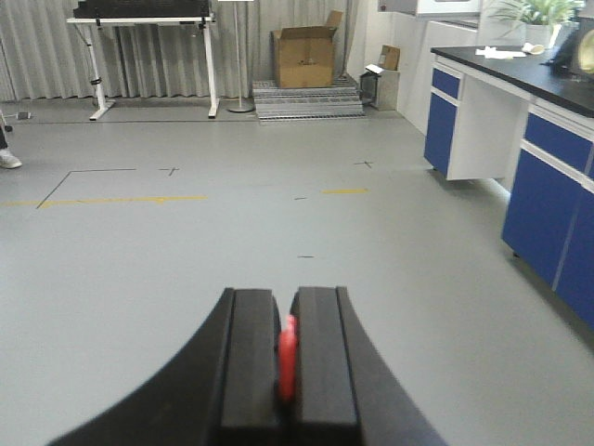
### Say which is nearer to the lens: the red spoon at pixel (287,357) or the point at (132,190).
red spoon at pixel (287,357)

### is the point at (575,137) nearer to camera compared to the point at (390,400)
No.

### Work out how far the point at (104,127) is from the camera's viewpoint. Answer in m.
3.79

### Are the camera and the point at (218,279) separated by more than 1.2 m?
Yes.

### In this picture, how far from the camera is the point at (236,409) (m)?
0.08

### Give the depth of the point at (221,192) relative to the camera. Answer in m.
2.63

